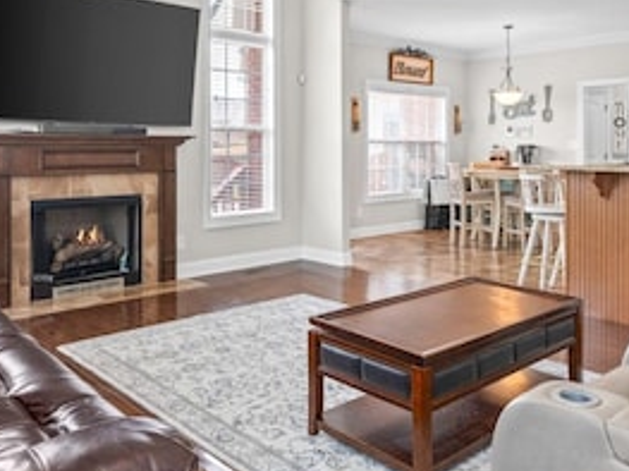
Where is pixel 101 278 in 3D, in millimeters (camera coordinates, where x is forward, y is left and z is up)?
(5179, 1696, -303)

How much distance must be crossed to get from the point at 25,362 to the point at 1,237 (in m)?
2.77

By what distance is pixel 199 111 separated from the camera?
5.58 metres

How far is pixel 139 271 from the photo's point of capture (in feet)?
17.3

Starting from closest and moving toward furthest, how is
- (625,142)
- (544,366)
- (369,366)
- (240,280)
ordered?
(369,366)
(544,366)
(240,280)
(625,142)

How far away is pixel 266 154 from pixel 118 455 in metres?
5.11

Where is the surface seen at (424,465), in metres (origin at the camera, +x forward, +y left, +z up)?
(2.27, -0.36, -0.74)

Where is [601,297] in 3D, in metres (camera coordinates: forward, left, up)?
(4.50, -1.96, -0.39)

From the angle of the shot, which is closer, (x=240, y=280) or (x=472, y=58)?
(x=240, y=280)

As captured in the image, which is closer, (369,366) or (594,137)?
(369,366)

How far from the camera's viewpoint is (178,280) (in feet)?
17.9

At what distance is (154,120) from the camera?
5.08 metres

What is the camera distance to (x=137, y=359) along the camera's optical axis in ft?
11.7

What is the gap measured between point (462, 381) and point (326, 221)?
12.8ft

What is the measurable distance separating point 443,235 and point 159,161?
14.5 ft

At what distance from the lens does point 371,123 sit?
8.48m

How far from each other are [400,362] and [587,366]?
1.67 m

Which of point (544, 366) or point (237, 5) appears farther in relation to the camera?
point (237, 5)

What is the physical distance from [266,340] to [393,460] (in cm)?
156

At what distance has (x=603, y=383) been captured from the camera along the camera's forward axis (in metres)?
1.83

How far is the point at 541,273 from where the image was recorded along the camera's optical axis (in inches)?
212

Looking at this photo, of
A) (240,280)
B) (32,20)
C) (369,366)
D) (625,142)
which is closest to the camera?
(369,366)

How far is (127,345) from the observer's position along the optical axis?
3.80 meters
